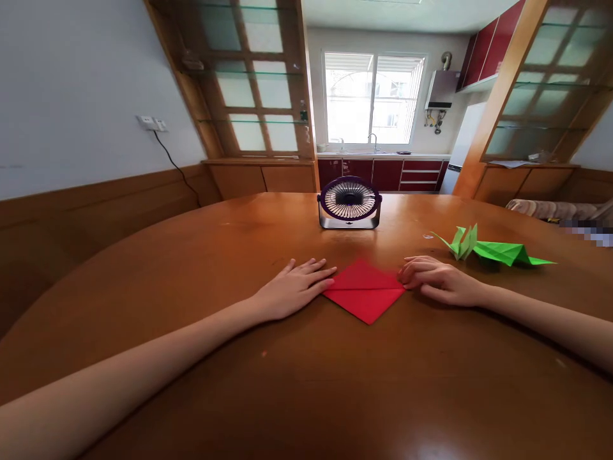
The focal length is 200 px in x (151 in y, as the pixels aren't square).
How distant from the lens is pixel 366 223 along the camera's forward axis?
1.820 ft

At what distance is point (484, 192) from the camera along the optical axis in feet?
4.738

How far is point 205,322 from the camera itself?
0.821 ft

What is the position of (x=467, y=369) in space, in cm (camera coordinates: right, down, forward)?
(16.9, 20.0, 18.3)

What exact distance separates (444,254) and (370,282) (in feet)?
0.665

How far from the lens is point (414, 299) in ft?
0.911

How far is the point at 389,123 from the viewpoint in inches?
128.26

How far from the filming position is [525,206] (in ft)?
3.716

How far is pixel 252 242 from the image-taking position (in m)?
0.509

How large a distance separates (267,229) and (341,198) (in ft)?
0.738

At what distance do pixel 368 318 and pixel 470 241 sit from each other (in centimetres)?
26.7

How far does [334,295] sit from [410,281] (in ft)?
0.412

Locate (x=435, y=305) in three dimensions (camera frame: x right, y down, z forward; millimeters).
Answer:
(184, 146, 259)

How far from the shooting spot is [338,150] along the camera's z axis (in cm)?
306.3

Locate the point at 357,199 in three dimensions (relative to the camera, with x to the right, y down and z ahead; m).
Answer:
(0.130, -0.105, 0.512)

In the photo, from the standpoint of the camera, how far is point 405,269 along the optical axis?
1.010 feet
